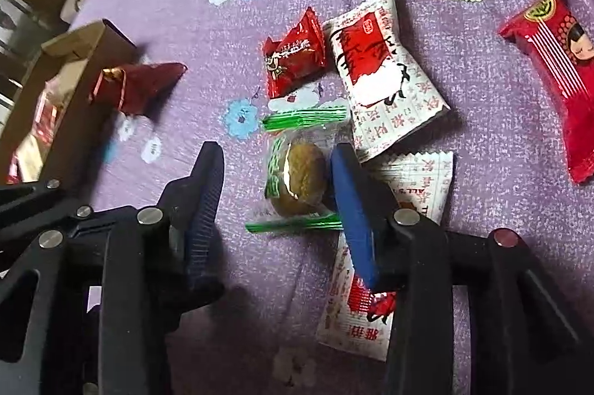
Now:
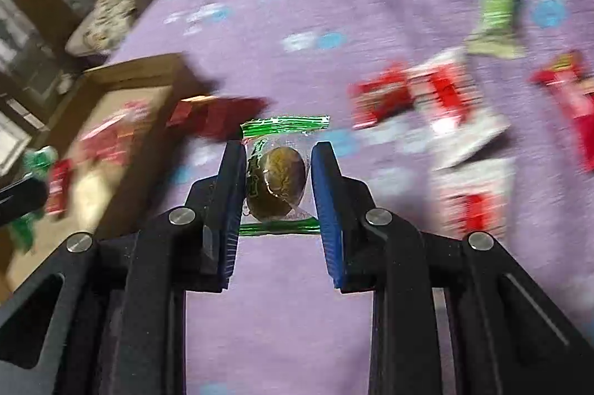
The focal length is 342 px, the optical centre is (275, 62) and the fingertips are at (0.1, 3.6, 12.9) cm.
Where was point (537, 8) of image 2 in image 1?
out of view
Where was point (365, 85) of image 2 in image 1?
[278, 42]
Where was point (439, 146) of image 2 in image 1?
[354, 130]
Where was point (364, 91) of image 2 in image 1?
[276, 51]
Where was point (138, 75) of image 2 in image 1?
[79, 46]
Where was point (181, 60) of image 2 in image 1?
[111, 26]
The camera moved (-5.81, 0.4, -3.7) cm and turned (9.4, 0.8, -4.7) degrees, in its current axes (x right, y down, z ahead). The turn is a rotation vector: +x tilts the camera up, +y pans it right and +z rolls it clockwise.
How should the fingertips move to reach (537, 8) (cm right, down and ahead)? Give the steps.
Match in image 1: out of view, so can't triangulate
Depth by eye ≈ 16.5 cm
Right of the camera ≈ 16.4 cm
Down from the camera ≈ -3.4 cm
From the fingertips = (right, down, depth) − fingertips = (16.4, -3.4, 16.5) − (0.1, 3.6, 12.9) = (16.3, -7.0, 3.6) cm
Is that point where the fingertips would close? no
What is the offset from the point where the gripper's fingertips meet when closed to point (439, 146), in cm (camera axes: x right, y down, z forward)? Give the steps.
Match in image 1: (354, 130)
Lens distortion: too large to triangulate
Depth by eye ≈ 15.6 cm
Right of the camera ≈ 8.4 cm
Down from the camera ≈ 4.3 cm
From the fingertips = (right, down, depth) − fingertips = (8.4, 4.3, 15.6) − (0.1, 3.6, 12.9) = (8.3, 0.7, 2.7) cm
Is that point where the fingertips would close? no
